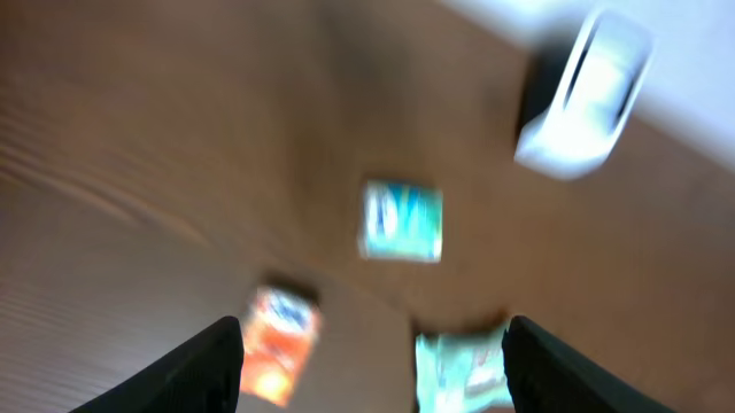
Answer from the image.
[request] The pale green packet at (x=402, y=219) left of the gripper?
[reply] No
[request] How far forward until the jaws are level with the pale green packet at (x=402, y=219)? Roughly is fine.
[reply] The pale green packet at (x=402, y=219) is 0.22 meters ahead.
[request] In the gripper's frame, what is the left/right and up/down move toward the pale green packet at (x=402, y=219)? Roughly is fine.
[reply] The sideways and vertical offset from the gripper's axis to the pale green packet at (x=402, y=219) is 0.03 meters to the right and 0.08 meters down.
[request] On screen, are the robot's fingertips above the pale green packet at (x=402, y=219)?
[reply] No.
